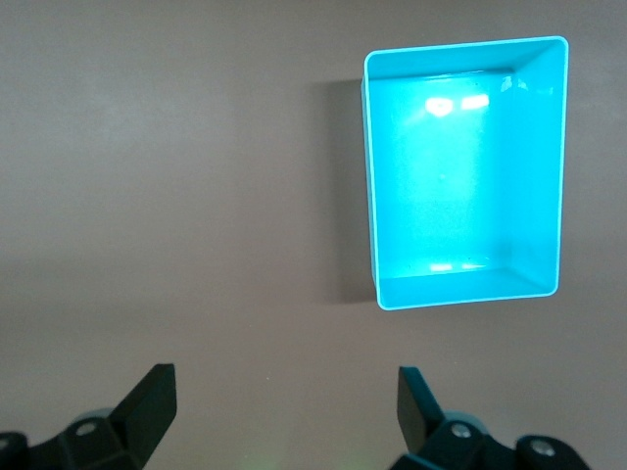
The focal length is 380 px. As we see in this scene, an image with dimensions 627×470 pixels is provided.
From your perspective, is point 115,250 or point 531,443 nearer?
point 531,443

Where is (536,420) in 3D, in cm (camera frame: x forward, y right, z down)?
(64.9, 38.1, 31.8)

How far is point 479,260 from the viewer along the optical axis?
0.59 meters

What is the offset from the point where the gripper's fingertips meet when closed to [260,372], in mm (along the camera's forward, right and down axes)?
(459, -81, 164)

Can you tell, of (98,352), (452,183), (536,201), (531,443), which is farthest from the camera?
(98,352)

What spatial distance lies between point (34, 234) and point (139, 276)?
168 mm

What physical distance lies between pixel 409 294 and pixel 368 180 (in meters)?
0.17

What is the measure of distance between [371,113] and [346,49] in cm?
9.4

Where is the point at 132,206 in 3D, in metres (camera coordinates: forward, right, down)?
(0.567, -0.275, -0.046)

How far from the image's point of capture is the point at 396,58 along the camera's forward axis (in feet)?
1.51

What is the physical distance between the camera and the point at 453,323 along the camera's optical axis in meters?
0.61

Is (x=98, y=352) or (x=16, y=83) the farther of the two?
(x=98, y=352)

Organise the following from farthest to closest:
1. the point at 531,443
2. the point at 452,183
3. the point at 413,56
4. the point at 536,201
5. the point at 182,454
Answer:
the point at 182,454
the point at 452,183
the point at 536,201
the point at 413,56
the point at 531,443

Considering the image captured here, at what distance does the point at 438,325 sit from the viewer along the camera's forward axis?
61.2 centimetres

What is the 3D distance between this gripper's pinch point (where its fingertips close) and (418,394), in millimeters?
60

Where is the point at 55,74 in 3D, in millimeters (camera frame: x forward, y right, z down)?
(530, -368, -228)

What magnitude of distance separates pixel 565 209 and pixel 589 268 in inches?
4.26

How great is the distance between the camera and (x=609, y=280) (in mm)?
602

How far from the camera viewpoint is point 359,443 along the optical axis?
0.65 meters

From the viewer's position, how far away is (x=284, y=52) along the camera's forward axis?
0.53 meters

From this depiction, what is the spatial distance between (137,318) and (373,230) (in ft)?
1.31

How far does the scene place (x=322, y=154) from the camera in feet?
1.83

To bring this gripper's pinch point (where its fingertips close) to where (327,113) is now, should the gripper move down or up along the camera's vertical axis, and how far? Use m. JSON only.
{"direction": "up", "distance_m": 0.238}

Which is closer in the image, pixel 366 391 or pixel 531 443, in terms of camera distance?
pixel 531 443

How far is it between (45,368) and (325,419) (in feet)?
1.54

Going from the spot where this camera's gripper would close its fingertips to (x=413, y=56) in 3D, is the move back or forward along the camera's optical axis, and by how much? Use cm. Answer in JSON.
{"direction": "forward", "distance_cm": 29.3}

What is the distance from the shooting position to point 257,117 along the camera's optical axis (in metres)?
0.55
